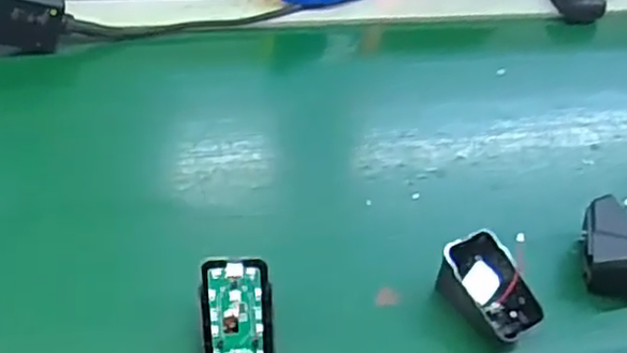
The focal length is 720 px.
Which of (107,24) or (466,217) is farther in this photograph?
(107,24)

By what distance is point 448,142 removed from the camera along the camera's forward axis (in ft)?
2.040

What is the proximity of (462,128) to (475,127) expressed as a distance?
0.011 meters

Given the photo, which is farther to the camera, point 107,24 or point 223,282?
point 107,24

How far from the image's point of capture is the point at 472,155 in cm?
61.6

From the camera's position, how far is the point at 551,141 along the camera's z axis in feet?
2.133

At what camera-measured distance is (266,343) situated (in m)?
0.425

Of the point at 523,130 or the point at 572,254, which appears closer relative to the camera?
the point at 572,254

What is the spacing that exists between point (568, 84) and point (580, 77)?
0.024 meters

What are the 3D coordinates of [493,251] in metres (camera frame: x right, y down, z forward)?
(0.121, 0.051, 0.498)

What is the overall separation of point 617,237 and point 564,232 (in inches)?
2.09

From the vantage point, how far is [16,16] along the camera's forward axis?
1.960ft

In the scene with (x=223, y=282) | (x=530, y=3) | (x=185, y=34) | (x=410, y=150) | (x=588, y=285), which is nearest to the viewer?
(x=223, y=282)

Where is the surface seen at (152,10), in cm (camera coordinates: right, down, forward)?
(-15.6, -16.1, 68.3)

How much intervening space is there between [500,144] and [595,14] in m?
0.271

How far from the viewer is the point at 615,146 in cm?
65.6

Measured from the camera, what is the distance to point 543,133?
25.78 inches

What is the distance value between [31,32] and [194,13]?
0.509 feet

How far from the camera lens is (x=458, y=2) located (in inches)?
32.21

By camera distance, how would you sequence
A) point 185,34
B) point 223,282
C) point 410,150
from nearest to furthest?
point 223,282 → point 410,150 → point 185,34

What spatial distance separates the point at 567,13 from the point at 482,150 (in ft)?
0.954

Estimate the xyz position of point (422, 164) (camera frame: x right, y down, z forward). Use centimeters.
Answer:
(8.8, -1.0, 59.2)

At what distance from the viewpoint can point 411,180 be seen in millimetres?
580
